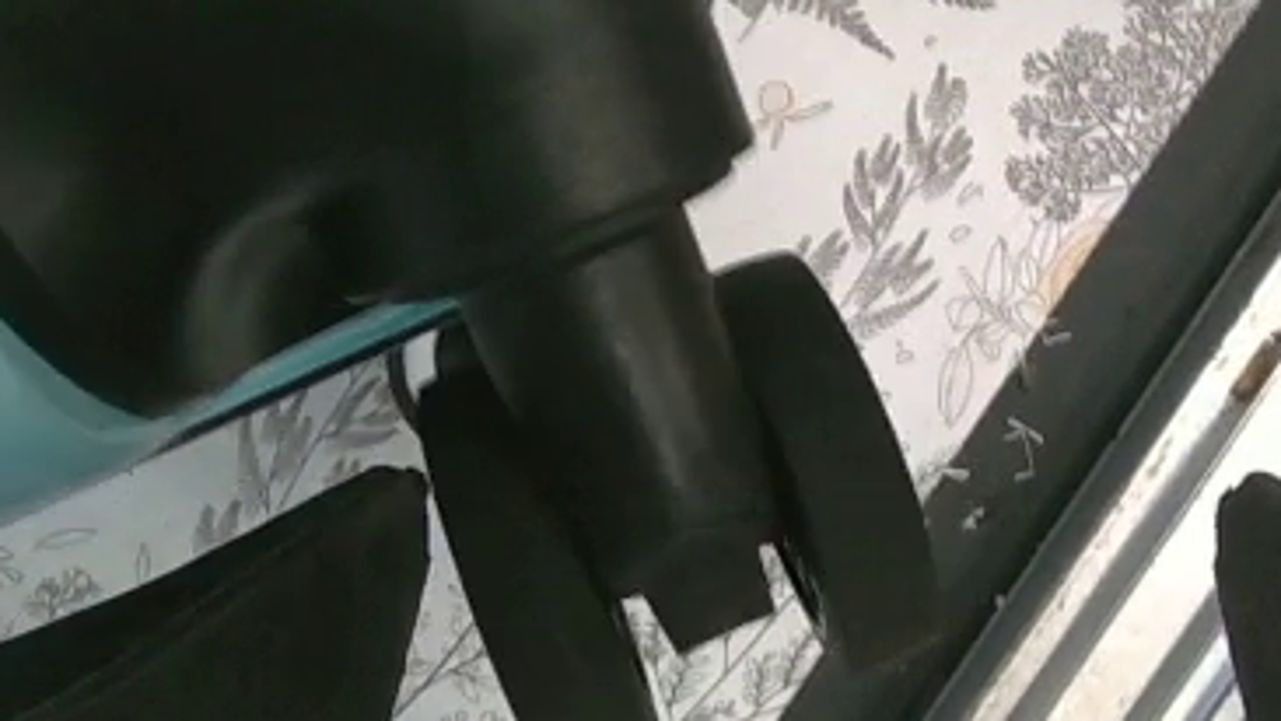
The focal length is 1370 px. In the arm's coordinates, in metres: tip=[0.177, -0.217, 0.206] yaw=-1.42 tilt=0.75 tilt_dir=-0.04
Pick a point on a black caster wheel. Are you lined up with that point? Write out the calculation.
Black caster wheel: at (859, 551)
Where the gripper would land if it went straight down: (814, 493)
Error right in the picture ≈ 0.005 m
Error up in the picture ≈ -0.007 m
Picture right, in the arm's axes = (cos(yaw), sin(yaw)) = (cos(-1.42), sin(-1.42)) = (0.150, -0.989)
Picture up, in the arm's axes = (-sin(yaw), cos(yaw)) = (0.989, 0.150)
Move = error right * picture right + error up * picture up = 0.005 * (0.150, -0.989) + (-0.007) * (0.989, 0.150) = (-0.006, -0.006) m
Target = tip + move = (0.177, -0.217) + (-0.006, -0.006) = (0.171, -0.223) m
Distance to move = sqrt((-0.006)^2 + (-0.006)^2) = 0.008 m
Lined up (within 0.02 m)? 0.008 < 0.02, so yes
